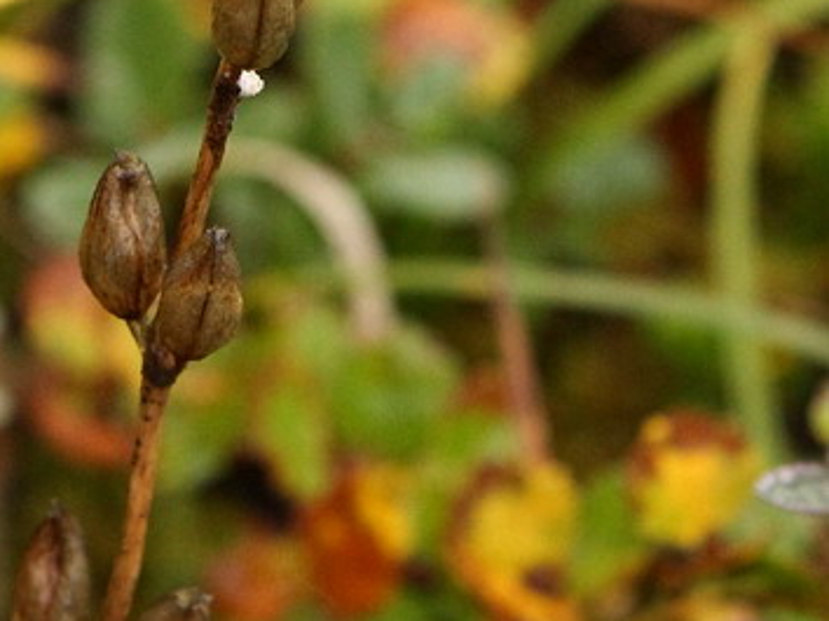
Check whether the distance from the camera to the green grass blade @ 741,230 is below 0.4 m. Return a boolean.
true
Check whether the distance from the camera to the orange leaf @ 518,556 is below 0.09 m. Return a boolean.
false
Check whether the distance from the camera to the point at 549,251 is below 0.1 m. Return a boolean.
false
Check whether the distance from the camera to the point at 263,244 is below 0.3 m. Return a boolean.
true
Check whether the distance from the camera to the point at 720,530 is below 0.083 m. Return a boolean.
false
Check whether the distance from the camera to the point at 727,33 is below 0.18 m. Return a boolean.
false
